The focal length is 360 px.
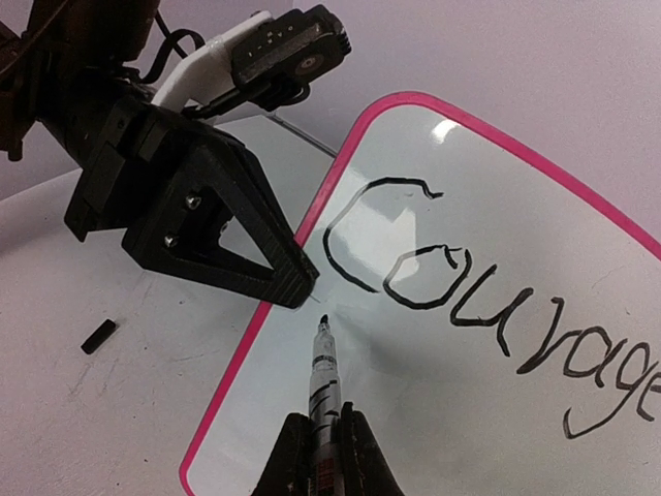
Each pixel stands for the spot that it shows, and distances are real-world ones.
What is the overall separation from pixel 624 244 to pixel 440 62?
17.53 inches

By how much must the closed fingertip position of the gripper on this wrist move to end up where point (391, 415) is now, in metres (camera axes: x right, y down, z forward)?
(0.030, 0.026, 0.057)

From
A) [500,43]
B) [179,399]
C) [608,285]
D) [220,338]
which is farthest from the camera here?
[500,43]

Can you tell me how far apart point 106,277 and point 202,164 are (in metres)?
0.298

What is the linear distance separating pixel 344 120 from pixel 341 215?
54.4 cm

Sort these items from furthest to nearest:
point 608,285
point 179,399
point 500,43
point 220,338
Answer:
point 500,43 > point 220,338 > point 179,399 > point 608,285

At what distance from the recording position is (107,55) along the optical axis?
0.471ft

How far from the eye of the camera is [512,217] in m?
0.131

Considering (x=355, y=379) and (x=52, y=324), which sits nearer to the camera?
(x=355, y=379)

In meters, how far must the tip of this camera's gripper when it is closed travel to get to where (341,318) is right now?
0.065

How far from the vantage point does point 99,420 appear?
24.3 centimetres

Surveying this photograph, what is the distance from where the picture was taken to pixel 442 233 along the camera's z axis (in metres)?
0.140

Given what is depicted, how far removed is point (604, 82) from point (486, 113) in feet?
0.587

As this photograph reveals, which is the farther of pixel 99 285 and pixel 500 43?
pixel 500 43

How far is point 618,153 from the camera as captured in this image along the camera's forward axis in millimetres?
331

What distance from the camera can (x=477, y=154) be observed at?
0.134 meters

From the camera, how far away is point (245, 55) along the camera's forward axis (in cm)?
13.6

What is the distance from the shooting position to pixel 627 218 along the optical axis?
0.114 metres

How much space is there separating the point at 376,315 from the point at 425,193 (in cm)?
5.6

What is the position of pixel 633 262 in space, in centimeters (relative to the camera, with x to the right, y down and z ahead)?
(13.6, 0.6, 11.4)

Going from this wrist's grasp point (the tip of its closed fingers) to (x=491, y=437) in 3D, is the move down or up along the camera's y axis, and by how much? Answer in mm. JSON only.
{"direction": "down", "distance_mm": 37}

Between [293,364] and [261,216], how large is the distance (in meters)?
0.071

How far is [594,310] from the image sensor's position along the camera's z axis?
0.398 ft

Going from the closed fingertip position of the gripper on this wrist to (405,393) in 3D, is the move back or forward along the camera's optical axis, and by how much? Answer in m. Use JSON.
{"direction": "forward", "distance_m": 0.055}

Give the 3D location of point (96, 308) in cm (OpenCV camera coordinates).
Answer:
(-23.9, 6.3, 32.1)

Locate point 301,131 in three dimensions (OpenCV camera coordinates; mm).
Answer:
(-46, -249, 729)

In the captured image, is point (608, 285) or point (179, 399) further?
point (179, 399)
